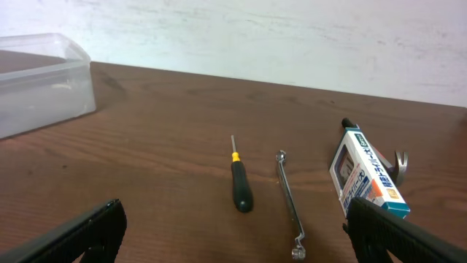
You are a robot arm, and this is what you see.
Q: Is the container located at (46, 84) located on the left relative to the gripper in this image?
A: yes
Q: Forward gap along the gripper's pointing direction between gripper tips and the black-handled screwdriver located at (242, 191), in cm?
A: 16.4 cm
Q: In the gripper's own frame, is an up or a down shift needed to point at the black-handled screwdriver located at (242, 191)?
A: down
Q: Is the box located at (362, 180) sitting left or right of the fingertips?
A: right
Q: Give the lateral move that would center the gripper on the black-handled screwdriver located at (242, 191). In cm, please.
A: right 1.3 cm
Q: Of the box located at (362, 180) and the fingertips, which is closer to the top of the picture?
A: the box located at (362, 180)
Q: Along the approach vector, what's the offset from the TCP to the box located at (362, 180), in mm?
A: 148 mm
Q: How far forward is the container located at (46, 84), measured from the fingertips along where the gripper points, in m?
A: 0.270 m
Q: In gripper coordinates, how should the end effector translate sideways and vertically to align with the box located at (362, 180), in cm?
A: right 14.7 cm, down 9.0 cm
